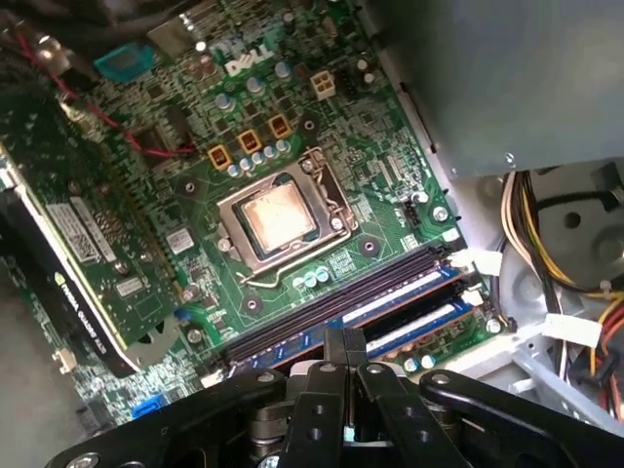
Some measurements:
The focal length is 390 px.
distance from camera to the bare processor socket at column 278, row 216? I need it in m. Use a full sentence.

Along the camera's viewing axis, the bare processor socket at column 278, row 216 is 0.213 m out.

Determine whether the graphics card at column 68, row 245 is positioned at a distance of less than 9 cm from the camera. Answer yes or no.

no

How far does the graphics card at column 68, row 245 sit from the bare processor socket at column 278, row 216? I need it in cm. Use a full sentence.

The distance separating the bare processor socket at column 278, row 216 and the graphics card at column 68, row 245 is roughly 10.0 cm.

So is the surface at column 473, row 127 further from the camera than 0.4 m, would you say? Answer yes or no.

no

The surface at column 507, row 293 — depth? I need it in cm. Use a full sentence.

The depth of the surface at column 507, row 293 is 23.0 cm.

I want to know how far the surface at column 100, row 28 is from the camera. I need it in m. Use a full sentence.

The distance between the lens and the surface at column 100, row 28 is 0.147 m.

